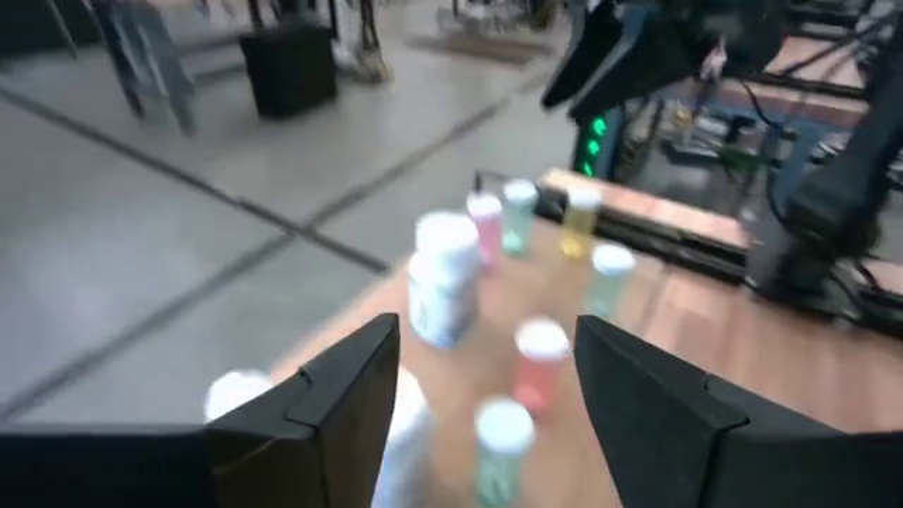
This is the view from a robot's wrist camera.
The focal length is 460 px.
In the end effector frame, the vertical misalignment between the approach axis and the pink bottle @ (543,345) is 3 in down.
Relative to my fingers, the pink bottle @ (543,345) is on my right.
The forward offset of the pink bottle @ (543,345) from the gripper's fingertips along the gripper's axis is 5 in.
